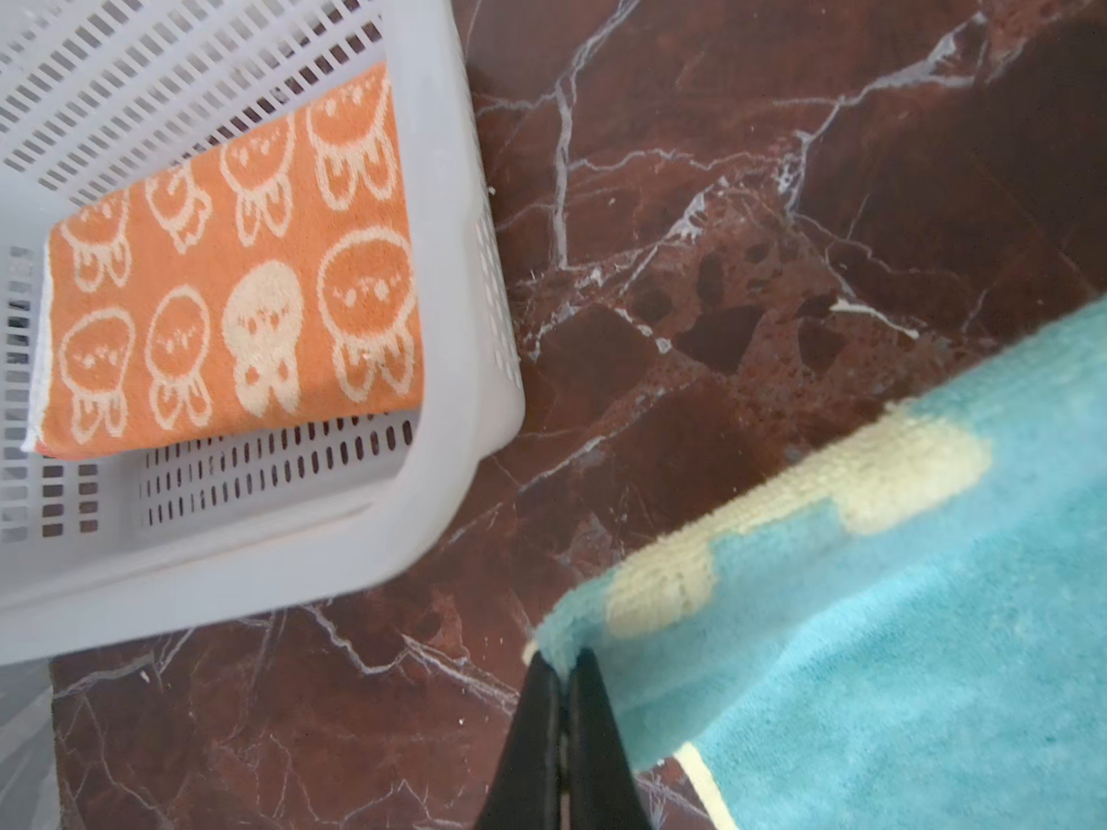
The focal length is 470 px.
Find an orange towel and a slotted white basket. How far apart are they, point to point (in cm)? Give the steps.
Orange towel: at (227, 303), depth ≈ 22.0 cm
Slotted white basket: at (70, 93), depth ≈ 22.9 cm
Gap across the image ≈ 13.0 cm
Depth gap = 22.9 − 22.0 = 0.9 cm
Straight-line distance = √(gap across the image² + depth gap²) = √(13.0² + 0.9²) = 13.0 cm
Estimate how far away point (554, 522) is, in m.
0.19
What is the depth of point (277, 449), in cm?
24.1
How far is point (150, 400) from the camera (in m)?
0.23
